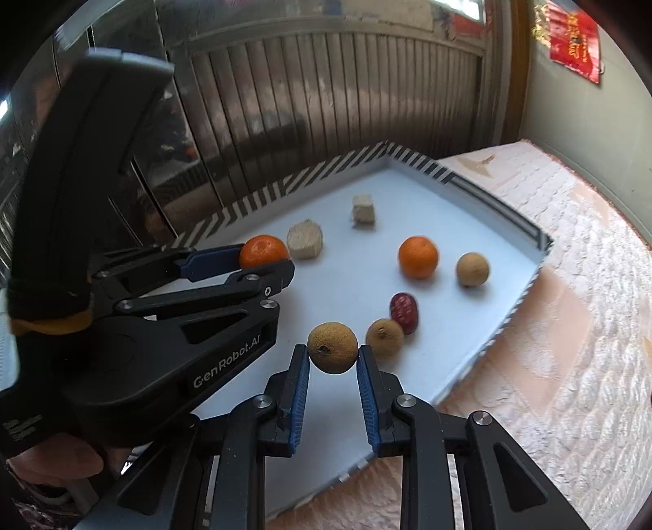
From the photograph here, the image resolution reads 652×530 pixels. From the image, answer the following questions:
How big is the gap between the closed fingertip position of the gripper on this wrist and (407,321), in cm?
5.5

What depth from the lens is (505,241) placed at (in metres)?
0.199

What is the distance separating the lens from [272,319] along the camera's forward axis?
0.309 ft

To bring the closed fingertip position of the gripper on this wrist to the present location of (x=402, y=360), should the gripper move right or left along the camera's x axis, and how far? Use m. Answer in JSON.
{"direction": "right", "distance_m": 0.046}

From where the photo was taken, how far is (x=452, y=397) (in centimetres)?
13.2

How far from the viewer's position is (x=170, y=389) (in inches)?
1.96

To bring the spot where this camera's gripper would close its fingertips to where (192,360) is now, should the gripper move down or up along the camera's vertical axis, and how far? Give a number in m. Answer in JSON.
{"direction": "up", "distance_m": 0.018}

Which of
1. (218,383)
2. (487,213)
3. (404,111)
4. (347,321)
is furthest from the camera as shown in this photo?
(404,111)

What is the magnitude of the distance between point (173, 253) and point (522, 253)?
0.288m

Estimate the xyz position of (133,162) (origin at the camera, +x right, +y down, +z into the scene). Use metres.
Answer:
(-0.214, -0.141, 0.187)

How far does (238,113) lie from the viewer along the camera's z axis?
0.231 meters

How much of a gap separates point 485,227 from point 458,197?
0.043m

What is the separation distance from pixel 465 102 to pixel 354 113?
0.333 m

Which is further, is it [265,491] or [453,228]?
[453,228]

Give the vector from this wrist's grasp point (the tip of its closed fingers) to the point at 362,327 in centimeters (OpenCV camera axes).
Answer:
(2.2, -1.1, 3.7)

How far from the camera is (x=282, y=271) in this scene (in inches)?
5.92

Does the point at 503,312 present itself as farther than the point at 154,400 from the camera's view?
Yes

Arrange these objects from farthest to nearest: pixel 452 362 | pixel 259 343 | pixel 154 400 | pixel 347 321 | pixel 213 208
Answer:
pixel 213 208
pixel 347 321
pixel 452 362
pixel 259 343
pixel 154 400

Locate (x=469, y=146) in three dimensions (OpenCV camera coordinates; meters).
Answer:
(0.375, -0.378, 0.504)

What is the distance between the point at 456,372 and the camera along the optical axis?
138 millimetres

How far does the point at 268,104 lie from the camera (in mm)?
243

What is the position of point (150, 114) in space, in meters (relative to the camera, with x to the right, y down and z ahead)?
(-0.186, -0.184, 0.165)

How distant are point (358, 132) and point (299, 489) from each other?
0.436 metres

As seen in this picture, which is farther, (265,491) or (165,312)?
(265,491)

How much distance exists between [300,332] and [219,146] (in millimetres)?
242

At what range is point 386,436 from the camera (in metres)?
0.065

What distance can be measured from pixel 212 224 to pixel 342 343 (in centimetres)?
17.3
